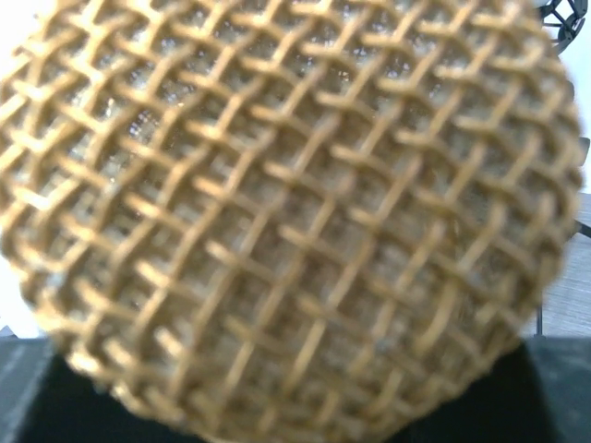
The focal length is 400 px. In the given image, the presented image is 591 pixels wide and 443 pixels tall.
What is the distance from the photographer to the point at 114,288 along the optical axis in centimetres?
2.0

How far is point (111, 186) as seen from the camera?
0.021m

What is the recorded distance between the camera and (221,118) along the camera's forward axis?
21 mm

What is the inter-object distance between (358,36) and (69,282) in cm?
2.0

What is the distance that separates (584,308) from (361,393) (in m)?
0.402

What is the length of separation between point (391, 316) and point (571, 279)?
421 mm

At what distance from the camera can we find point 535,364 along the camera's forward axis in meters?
0.031

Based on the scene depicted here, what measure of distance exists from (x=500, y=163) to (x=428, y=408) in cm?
1.9

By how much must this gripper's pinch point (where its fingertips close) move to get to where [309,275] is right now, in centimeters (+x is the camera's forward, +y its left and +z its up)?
(-12.9, 0.4, 1.7)

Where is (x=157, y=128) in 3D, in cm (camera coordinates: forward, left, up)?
(2.1, 0.7, 0.5)

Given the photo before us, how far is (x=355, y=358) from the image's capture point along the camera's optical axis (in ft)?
0.065

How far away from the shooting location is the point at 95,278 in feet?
0.066

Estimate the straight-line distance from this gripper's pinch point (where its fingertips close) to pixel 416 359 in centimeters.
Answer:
13.0

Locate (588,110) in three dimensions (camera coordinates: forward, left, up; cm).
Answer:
(44.5, -34.1, 12.9)

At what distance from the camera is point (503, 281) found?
0.067 feet

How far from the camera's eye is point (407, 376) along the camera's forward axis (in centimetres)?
2.0

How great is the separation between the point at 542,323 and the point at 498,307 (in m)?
0.378

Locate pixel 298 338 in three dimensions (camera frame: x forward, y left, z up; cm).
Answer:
(2.0, 0.0, -0.6)

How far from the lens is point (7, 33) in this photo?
0.557m
